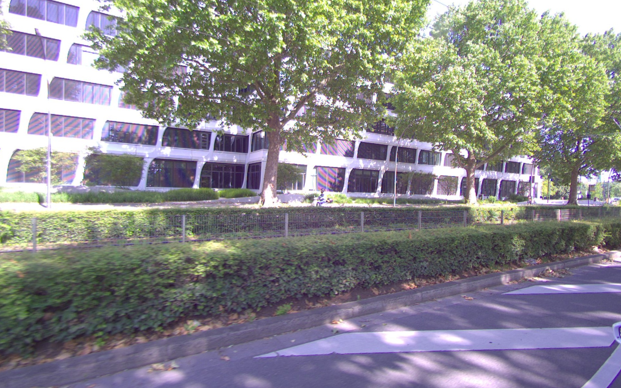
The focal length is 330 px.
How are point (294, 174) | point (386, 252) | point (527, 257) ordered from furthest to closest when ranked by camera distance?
point (294, 174) > point (527, 257) > point (386, 252)

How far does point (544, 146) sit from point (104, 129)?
56072 millimetres

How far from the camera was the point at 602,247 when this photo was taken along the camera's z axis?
923 centimetres

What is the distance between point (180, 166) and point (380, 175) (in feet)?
86.0

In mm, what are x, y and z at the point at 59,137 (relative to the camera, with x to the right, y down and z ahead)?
(-24637, -5396, 32192)

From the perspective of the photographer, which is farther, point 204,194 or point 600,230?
point 204,194

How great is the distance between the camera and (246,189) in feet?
114

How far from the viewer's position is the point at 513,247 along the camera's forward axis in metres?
6.79

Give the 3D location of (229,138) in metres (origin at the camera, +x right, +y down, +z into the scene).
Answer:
(-10.16, -6.72, 41.00)

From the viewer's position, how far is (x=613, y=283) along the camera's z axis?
5.71 meters

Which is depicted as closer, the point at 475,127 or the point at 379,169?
the point at 475,127

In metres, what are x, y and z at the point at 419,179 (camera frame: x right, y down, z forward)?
(14.49, -1.86, 43.22)

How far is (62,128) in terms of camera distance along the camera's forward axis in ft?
107

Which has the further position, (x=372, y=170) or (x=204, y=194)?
(x=372, y=170)

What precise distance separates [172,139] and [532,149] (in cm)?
4905

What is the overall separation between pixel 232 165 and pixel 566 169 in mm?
51180

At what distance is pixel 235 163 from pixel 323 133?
56.8 feet

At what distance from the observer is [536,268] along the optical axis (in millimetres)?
6722

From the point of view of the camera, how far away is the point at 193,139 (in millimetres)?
38941

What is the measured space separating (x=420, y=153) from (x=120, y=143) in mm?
40107

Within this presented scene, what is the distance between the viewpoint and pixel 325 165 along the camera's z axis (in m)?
41.4

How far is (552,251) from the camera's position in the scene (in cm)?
800

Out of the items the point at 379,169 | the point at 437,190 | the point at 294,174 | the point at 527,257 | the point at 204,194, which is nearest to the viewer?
the point at 527,257
